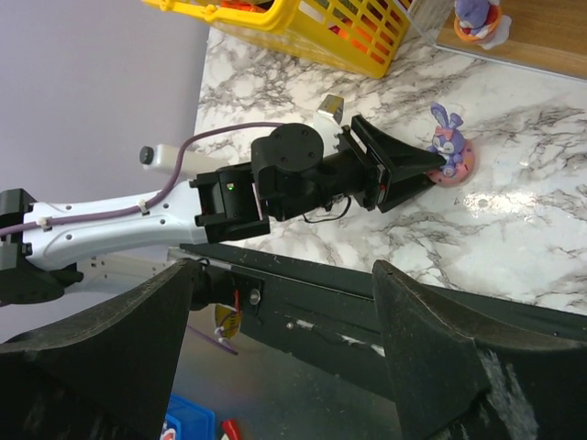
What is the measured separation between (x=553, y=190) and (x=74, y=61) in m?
0.896

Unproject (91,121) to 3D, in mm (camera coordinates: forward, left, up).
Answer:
(794, 456, 223)

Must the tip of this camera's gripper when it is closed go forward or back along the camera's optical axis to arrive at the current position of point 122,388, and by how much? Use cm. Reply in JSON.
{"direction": "back", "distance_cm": 6.1}

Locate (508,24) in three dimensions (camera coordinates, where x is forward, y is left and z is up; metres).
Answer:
(0.413, -0.246, 0.229)

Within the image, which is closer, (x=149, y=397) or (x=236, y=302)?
(x=149, y=397)

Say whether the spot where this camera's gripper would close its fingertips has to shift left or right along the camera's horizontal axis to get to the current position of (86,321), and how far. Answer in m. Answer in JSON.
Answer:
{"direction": "left", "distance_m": 0.045}

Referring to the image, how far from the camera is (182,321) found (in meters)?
0.135

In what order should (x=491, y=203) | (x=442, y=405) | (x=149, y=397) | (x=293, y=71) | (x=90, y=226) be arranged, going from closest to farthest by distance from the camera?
(x=442, y=405)
(x=149, y=397)
(x=90, y=226)
(x=491, y=203)
(x=293, y=71)

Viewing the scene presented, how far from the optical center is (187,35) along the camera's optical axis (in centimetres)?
94.0

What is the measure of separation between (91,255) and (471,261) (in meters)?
0.439

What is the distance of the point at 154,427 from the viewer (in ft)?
0.354

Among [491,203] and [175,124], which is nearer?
[491,203]

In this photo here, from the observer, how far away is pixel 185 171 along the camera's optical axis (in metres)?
0.730

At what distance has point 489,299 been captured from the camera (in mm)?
410

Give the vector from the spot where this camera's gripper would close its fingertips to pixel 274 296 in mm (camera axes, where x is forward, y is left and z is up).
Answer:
(504, 33, -116)

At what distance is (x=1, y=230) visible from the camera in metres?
0.357

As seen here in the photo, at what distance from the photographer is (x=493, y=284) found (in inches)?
16.06

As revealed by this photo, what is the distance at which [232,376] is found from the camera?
703 mm

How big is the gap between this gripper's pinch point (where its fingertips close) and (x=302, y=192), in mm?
243

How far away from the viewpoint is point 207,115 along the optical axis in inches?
35.42

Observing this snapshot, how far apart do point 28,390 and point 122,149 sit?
0.891 m

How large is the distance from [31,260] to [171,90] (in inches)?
26.51

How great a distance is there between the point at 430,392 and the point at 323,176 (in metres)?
0.335

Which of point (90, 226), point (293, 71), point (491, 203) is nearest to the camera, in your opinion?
point (90, 226)

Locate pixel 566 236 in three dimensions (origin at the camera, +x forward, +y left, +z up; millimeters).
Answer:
(366, -278, -16)

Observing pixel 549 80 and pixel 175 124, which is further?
pixel 175 124

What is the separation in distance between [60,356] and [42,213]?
1.256 feet
